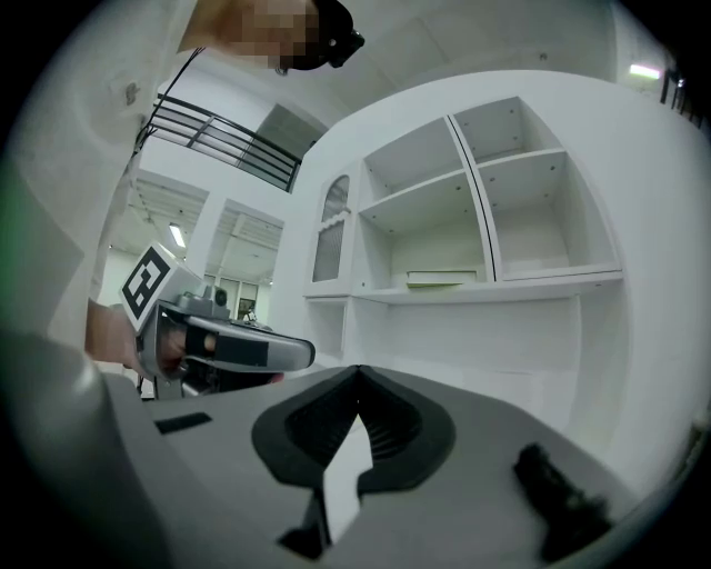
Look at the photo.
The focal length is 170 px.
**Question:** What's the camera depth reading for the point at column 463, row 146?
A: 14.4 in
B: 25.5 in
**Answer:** A: 14.4 in

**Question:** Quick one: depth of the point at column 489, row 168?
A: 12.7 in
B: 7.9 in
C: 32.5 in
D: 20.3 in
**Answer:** A: 12.7 in

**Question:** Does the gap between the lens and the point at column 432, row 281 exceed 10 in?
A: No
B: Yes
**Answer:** B: Yes

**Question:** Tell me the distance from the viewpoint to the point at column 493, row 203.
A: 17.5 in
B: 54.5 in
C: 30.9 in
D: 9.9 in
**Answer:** A: 17.5 in

